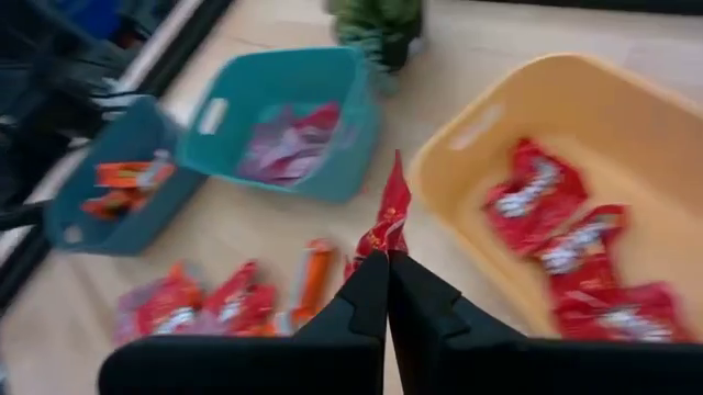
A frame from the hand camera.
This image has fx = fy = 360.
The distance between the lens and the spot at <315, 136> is 391 millimeters.
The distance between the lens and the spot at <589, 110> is 246 millimeters.
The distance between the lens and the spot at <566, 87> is 247 millimeters.
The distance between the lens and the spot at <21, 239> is 596 millimeters.
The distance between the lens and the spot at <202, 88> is 571 millimeters.
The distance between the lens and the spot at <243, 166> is 433 millimeters.
